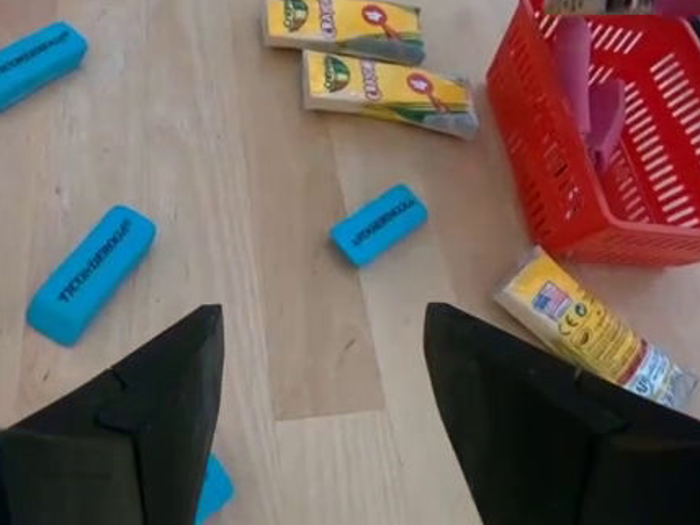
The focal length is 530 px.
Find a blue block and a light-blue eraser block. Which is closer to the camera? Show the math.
Blue block: at (391, 215), depth ≈ 25.2 cm
Light-blue eraser block: at (76, 293), depth ≈ 20.2 cm
Compare the depths: 20.2 < 25.2
Closer to the camera: light-blue eraser block
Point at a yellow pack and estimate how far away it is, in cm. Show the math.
Position in the image: (358, 85)
Opposite edges: (305, 77), (472, 109)
Apparent size = √((472 − 305)² + (109 − 77)²) = 170 px
Actual size ≈ 9.4 cm
Depth = focal length × actual size ÷ apparent size = 530 × 9.4 ÷ 170 = 29.3 cm
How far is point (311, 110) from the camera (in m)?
0.287
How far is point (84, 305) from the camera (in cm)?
20.0
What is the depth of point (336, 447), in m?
0.206
